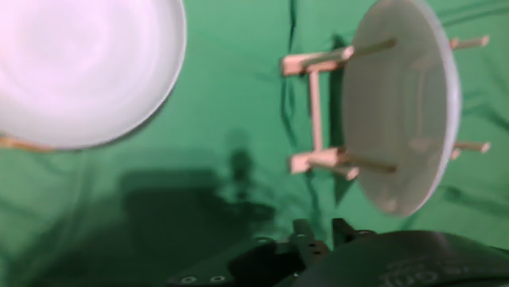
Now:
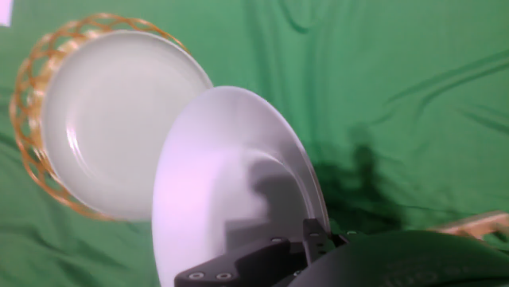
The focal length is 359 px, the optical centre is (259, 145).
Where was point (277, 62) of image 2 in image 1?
out of view
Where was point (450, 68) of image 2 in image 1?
hidden
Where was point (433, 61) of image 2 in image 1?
hidden
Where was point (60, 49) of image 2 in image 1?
out of view
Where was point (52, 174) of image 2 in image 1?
out of view
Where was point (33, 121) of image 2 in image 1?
out of view
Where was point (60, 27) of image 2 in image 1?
out of view
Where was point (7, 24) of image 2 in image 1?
out of view
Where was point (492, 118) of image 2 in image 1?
hidden
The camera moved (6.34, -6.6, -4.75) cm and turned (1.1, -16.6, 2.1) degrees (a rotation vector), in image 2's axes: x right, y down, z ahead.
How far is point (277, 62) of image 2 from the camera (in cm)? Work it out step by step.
Match in image 1: out of view, so can't triangulate
Estimated depth ≈ 43.9 cm
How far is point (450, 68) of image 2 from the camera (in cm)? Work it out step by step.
Match in image 1: hidden, so can't triangulate
Estimated depth ≈ 45.3 cm
